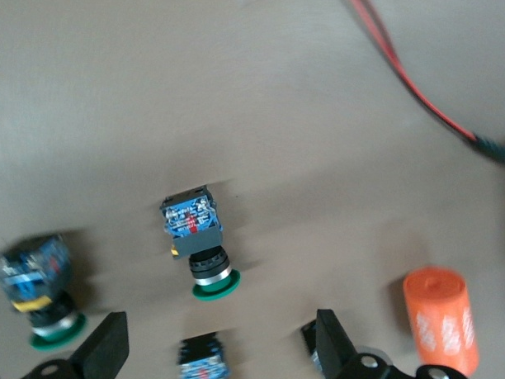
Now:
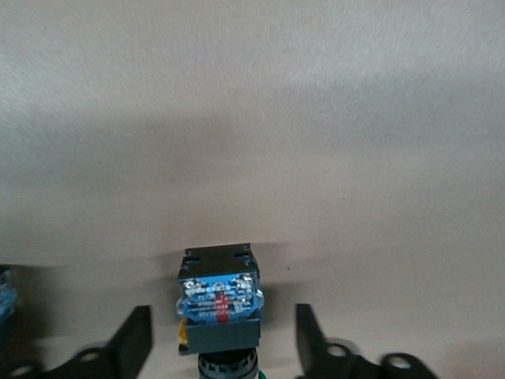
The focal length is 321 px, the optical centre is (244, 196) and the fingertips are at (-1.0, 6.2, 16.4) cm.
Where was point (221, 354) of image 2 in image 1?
[200, 254]
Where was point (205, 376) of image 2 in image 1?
[194, 272]
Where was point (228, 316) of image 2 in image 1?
[196, 228]
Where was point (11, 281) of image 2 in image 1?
[63, 240]
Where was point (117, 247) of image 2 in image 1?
[123, 205]
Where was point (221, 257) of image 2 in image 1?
[186, 194]
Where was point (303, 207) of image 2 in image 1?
[242, 158]
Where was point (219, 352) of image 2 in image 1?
[197, 252]
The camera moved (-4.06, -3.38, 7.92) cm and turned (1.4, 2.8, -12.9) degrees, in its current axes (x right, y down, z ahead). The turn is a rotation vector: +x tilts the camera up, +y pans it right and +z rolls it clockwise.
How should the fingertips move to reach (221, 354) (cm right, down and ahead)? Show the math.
Match in image 1: (200, 254)
Lens distortion: small
Without the rotation = (200, 254) rotated by (-1.4, -2.8, 12.9) degrees = (171, 249)
Parallax in y = 249 - 354 = -105 px
Pixels from centre = 249 - 196 = 53 px
Depth = (focal length * move down - pixels from centre * move ahead) / parallax = (321 * (-3.38) - 53 * 7.92) / (-105) = (-1084.98 - 419.76) / (-105) = -1504.74 / (-105) = 14.3 cm
Right of the camera = (x - centre x) * depth / focal length = (221 - 244) * 14.3 / 321 = -1.0 cm
Down from the camera = (y - centre y) * depth / focal length = (354 - 196) * 14.3 / 321 = 7.0 cm
Offset = (right, down, depth) - fingertips = (-1.0, 7.0, 14.3) - (-1.0, 6.2, 16.4) = (0.0, 0.8, -2.1) cm
Between the fingers? yes
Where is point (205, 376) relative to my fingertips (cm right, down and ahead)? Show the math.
Match in image 1: (194, 272)
Lens distortion: small
Without the rotation = (194, 272) rotated by (-1.4, -2.8, 12.9) degrees = (161, 266)
Parallax in y = 266 - 376 = -110 px
Pixels from centre = 266 - 196 = 70 px
Depth = (focal length * move down - pixels from centre * move ahead) / parallax = (321 * (-3.38) - 70 * 7.92) / (-110) = (-1084.98 - 554.4) / (-110) = -1639.38 / (-110) = 14.9 cm
Right of the camera = (x - centre x) * depth / focal length = (205 - 244) * 14.9 / 321 = -1.8 cm
Down from the camera = (y - centre y) * depth / focal length = (376 - 196) * 14.9 / 321 = 8.4 cm
Offset = (right, down, depth) - fingertips = (-1.8, 8.4, 14.9) - (-1.0, 6.2, 16.4) = (-0.8, 2.2, -1.5) cm
Between the fingers? no
